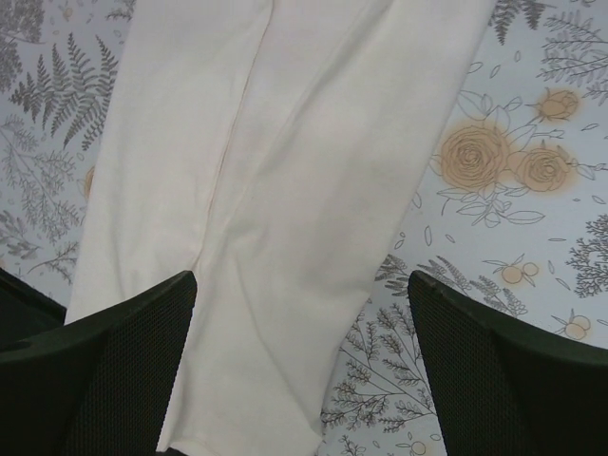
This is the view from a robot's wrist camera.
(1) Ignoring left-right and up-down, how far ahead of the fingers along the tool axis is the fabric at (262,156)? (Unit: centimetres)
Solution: 13.8
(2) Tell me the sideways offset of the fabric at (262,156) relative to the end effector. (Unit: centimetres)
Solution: 3.0 to the left
